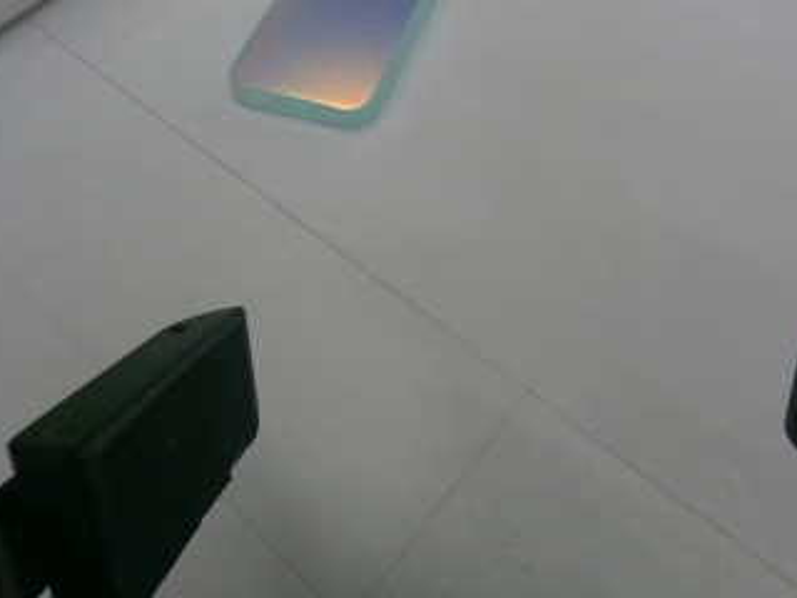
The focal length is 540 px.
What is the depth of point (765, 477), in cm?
17.2
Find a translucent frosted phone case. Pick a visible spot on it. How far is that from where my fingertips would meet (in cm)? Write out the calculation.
Where the fingertips would meet: at (512, 330), depth ≈ 11.2 cm
Translucent frosted phone case: at (322, 58), depth ≈ 25.9 cm
Forward = object depth − fingertip depth = 25.9 − 11.2 = 14.7 cm
Right of the fingertips ≈ -7.9 cm
Down from the fingertips ≈ -12.2 cm
Straight-line distance = √(forward² + right² + down²) = √(14.7² + (-7.9)² + (-12.2)²) = 20.7 cm
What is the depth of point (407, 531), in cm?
17.5
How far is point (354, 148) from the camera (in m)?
0.237
